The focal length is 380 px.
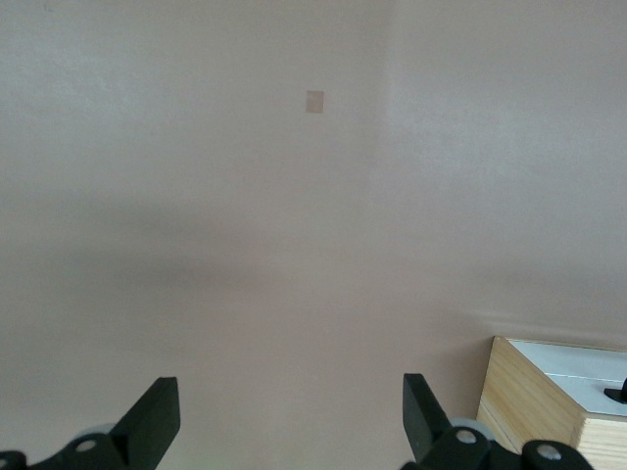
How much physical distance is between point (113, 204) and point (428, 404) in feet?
1.838

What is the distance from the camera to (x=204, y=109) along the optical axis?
533mm

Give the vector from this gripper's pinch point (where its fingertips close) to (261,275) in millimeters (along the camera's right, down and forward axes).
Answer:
(-74, -7, 416)

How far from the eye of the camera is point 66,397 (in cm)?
61.6

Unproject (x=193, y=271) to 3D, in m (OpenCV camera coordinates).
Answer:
(-0.188, 0.049, 0.578)

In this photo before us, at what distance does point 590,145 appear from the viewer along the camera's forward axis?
1.788 feet

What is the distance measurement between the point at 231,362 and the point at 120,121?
39.9cm

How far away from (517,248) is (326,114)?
0.350 metres

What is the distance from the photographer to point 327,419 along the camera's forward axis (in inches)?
24.72

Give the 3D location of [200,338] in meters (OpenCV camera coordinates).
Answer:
(-0.184, 0.157, 0.599)

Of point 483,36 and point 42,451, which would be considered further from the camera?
point 42,451

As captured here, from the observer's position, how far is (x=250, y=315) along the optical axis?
23.33 inches

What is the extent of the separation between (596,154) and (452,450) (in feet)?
2.002

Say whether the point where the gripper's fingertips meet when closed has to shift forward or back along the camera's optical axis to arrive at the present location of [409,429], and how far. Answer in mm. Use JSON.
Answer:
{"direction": "back", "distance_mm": 24}

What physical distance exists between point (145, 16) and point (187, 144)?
0.176 m

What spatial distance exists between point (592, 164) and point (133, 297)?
0.716 meters

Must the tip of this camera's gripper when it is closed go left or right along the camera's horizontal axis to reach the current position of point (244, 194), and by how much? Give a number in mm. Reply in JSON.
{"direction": "left", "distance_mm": 95}

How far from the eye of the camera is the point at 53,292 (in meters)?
0.582

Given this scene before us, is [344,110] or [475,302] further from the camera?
[475,302]

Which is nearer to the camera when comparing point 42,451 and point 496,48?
point 496,48

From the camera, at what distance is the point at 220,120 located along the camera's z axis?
537mm

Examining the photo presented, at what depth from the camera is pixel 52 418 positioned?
0.623 m

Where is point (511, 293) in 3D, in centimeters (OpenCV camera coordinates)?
(30.4, 8.4, 58.8)

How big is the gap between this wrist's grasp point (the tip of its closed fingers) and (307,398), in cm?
49.7

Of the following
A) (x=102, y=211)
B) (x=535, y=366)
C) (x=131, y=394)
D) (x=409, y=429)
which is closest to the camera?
(x=409, y=429)

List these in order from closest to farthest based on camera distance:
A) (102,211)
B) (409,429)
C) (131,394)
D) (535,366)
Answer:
(409,429)
(535,366)
(102,211)
(131,394)

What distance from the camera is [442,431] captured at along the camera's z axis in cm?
11.2
